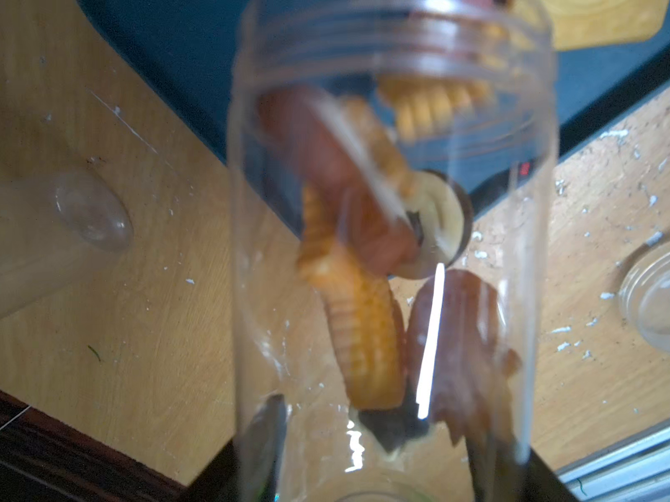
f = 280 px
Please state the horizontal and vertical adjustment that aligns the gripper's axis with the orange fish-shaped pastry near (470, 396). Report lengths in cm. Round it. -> 2 centimetres to the right and 3 centimetres up, roughly.
